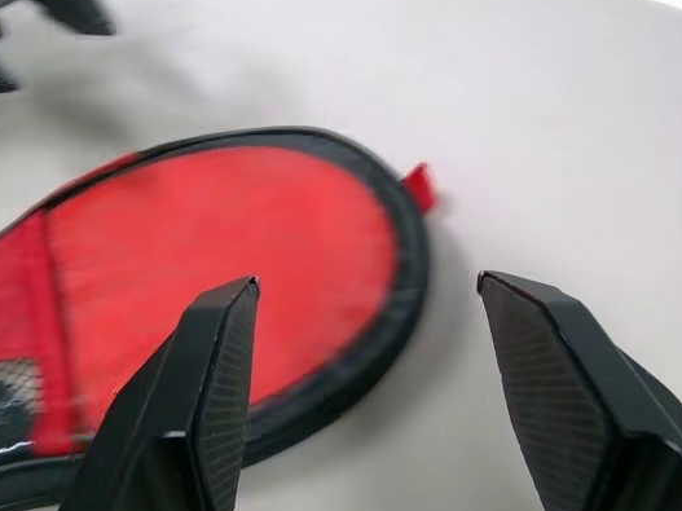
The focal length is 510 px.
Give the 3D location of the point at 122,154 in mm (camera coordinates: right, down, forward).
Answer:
(-123, -57, 281)

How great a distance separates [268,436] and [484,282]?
0.284ft

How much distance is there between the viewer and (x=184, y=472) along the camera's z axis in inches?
2.45

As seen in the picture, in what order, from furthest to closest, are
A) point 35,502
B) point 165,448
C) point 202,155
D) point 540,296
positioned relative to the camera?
point 202,155 > point 35,502 > point 540,296 > point 165,448

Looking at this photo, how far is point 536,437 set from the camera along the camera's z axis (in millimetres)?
80

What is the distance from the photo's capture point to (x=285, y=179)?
0.745 ft

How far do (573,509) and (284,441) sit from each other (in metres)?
0.105

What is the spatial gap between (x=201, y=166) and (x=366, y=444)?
0.472ft

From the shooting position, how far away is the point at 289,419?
0.158 meters

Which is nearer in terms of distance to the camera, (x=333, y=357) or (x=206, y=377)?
(x=206, y=377)

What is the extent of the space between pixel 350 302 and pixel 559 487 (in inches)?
4.51

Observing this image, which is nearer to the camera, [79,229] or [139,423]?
[139,423]

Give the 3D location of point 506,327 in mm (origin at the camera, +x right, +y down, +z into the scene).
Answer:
(29, 13, 93)

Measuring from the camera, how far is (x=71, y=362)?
0.578 ft

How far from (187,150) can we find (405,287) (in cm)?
12.9

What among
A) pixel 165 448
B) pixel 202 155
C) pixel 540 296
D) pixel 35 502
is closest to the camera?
pixel 165 448

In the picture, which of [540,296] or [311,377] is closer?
[540,296]

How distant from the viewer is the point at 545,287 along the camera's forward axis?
0.090m

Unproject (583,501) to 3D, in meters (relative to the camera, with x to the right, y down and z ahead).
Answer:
(0.031, 0.032, 0.068)

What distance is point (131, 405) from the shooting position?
0.063m

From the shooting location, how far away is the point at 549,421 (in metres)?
0.076

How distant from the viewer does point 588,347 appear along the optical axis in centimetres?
7.1
